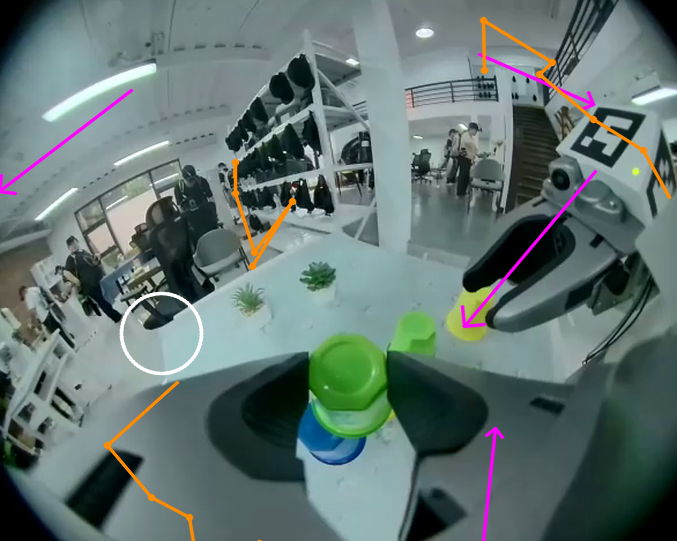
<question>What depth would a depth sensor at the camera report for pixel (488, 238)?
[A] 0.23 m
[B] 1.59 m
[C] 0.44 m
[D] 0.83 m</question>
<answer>B</answer>
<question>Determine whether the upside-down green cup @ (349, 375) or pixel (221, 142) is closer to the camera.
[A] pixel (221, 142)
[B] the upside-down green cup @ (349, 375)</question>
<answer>B</answer>
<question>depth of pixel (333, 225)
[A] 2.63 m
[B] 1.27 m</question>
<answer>B</answer>
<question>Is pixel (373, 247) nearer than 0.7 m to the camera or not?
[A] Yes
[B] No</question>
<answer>A</answer>
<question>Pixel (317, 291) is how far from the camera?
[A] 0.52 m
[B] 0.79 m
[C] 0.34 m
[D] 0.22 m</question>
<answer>C</answer>
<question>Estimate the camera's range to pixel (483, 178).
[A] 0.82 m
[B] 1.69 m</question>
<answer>B</answer>
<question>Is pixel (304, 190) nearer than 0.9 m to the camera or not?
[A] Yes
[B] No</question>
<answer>B</answer>
